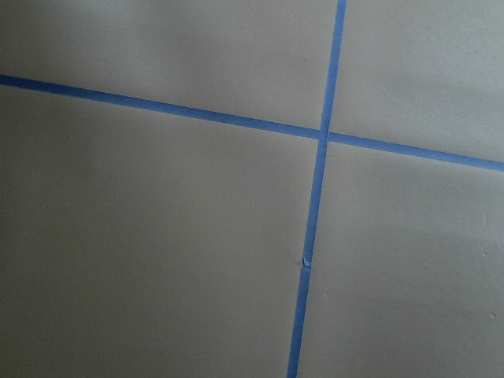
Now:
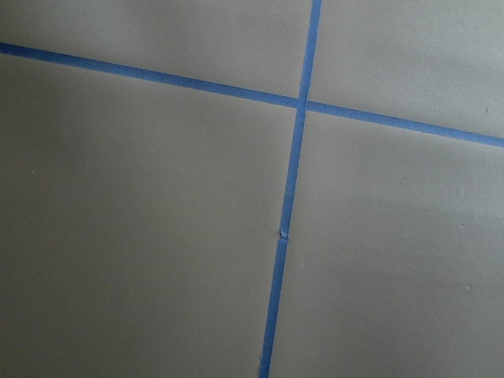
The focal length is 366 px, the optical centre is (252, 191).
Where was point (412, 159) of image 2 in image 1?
[433, 188]
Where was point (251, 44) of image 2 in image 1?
[274, 78]
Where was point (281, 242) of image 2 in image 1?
[304, 271]
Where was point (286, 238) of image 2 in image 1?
[309, 267]
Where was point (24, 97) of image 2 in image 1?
[60, 132]
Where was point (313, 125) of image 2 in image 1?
[335, 156]
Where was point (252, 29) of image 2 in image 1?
[275, 64]
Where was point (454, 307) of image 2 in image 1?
[479, 336]
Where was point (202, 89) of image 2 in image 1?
[227, 122]
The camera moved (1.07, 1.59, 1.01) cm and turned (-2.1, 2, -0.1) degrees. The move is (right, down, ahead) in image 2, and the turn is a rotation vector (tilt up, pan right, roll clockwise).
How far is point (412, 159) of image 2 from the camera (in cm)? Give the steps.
In image 1: (433, 188)
Lens distortion: small
Without the rotation = (433, 188) rotated by (2.1, -2, 0.1) degrees = (418, 175)
Disparity in y = 175 − 159 = 16 px
Pixels from centre = 175 − 191 = -16 px
Depth = (focal length × move down − pixels from centre × move ahead) / disparity = (366 × 1.59 − (-16) × 1.01) / 16 = (581.94 − (-16.16)) / 16 = 598.1 / 16 = 37.4 cm
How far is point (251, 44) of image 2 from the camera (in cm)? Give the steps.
In image 1: (274, 78)
Lens distortion: small
Without the rotation = (274, 78) rotated by (2.1, -2, 0.1) degrees = (262, 63)
Disparity in y = 63 − 44 = 19 px
Pixels from centre = 63 − 191 = -128 px
Depth = (focal length × move down − pixels from centre × move ahead) / disparity = (366 × 1.59 − (-128) × 1.01) / 19 = (581.94 − (-129.28)) / 19 = 711.22 / 19 = 37.4 cm
